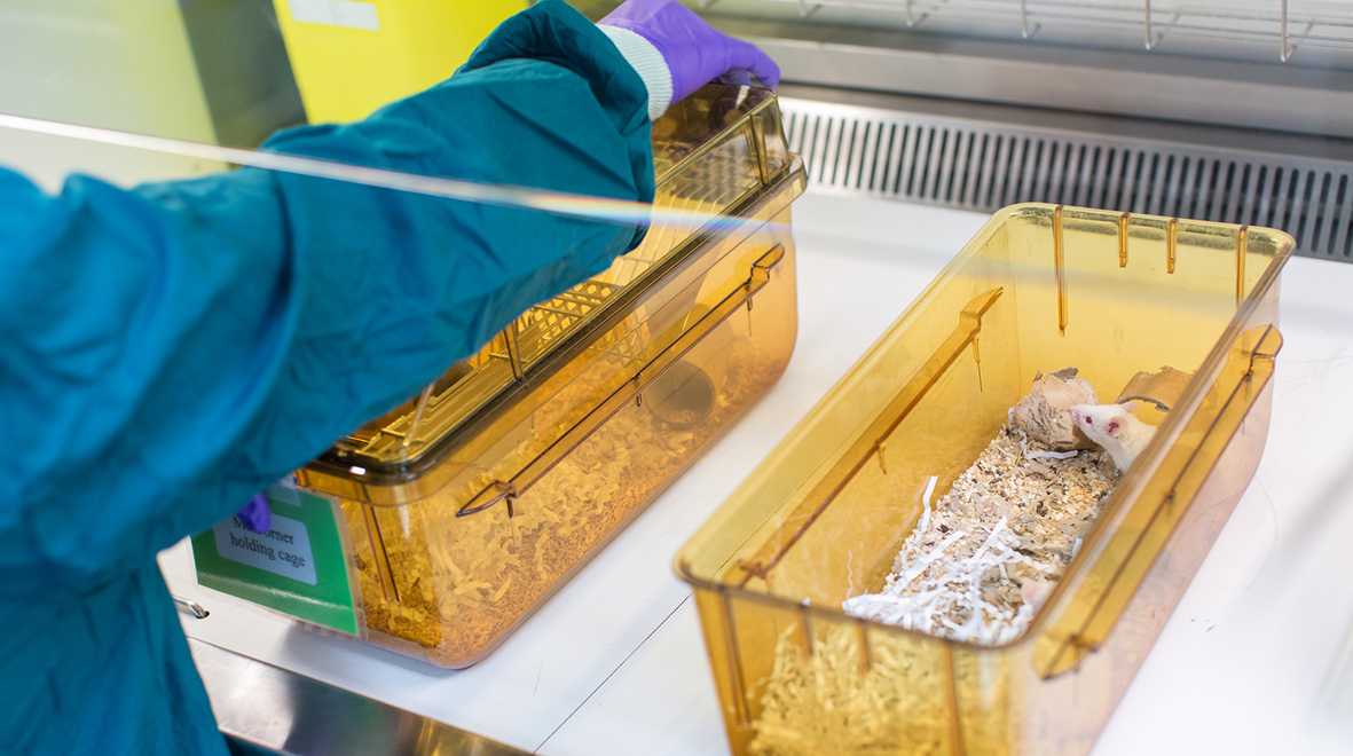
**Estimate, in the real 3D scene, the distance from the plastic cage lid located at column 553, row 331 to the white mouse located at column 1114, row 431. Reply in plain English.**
Approximately 31.3 cm.

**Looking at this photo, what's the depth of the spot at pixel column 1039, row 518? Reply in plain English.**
Looks like 88.9 cm.

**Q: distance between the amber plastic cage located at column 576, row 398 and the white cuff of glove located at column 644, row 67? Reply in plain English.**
Around 19.1 cm.

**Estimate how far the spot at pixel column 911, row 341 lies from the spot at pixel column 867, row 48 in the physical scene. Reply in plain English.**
They're about 40.4 cm apart.

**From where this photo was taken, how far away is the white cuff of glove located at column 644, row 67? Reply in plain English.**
It's about 91.1 cm away.

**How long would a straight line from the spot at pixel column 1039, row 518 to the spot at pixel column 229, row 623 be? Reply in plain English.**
About 46.1 cm, straight-line.

